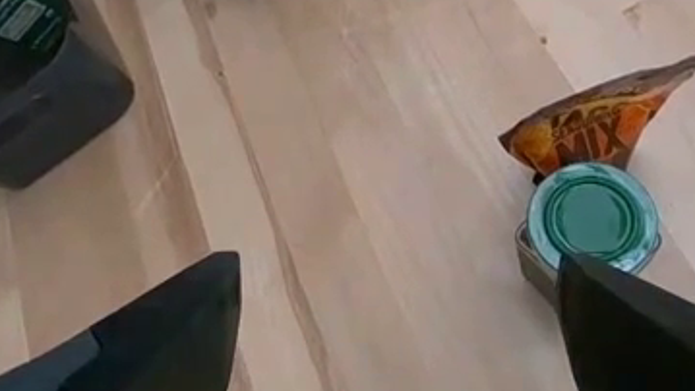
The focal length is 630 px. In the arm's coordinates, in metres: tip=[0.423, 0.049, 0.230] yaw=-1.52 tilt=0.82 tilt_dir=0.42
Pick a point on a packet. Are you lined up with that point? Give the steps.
Packet: pixel (599, 120)
Going straight down, the gripper lands at: (531, 372)
Error right in the picture ≈ 0.046 m
Error up in the picture ≈ 0.102 m
Picture right, in the arm's axes = (cos(yaw), sin(yaw)) = (cos(-1.52), sin(-1.52)) = (0.051, -0.999)
Picture up, in the arm's axes = (-sin(yaw), cos(yaw)) = (0.999, 0.051)
Move = error right * picture right + error up * picture up = 0.046 * (0.051, -0.999) + 0.102 * (0.999, 0.051) = (0.104, -0.041) m
Target = tip + move = (0.423, 0.049) + (0.104, -0.041) = (0.527, 0.008) m
Distance to move = sqrt(0.104^2 + (-0.041)^2) = 0.112 m
Lined up (within 0.02 m)? 0.112 >= 0.02, so no
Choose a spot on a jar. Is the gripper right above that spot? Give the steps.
Jar: pixel (593, 219)
Going straight down, the gripper lands at: (531, 372)
Error right in the picture ≈ 0.036 m
Error up in the picture ≈ 0.043 m
Picture right, in the arm's axes = (cos(yaw), sin(yaw)) = (cos(-1.52), sin(-1.52)) = (0.051, -0.999)
Picture up, in the arm's axes = (-sin(yaw), cos(yaw)) = (0.999, 0.051)
Move = error right * picture right + error up * picture up = 0.036 * (0.051, -0.999) + 0.043 * (0.999, 0.051) = (0.045, -0.034) m
Target = tip + move = (0.423, 0.049) + (0.045, -0.034) = (0.468, 0.015) m
Distance to move = sqrt(0.045^2 + (-0.034)^2) = 0.056 m
Lined up (within 0.02 m)? 0.056 >= 0.02, so no
